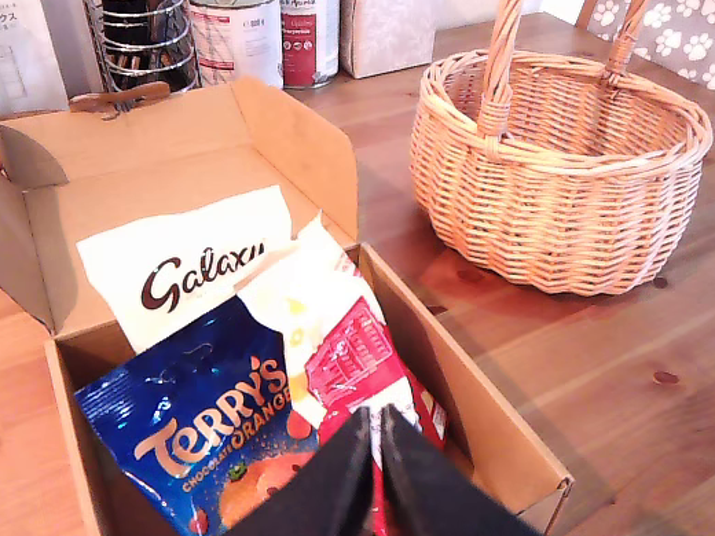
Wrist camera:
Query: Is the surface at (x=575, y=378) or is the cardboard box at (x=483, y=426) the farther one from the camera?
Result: the surface at (x=575, y=378)
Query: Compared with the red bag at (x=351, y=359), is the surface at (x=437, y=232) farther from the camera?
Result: yep
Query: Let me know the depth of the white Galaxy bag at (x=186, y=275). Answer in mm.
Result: 335 mm
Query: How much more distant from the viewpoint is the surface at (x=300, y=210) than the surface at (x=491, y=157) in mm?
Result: 73 mm
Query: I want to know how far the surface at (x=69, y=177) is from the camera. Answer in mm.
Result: 509 mm
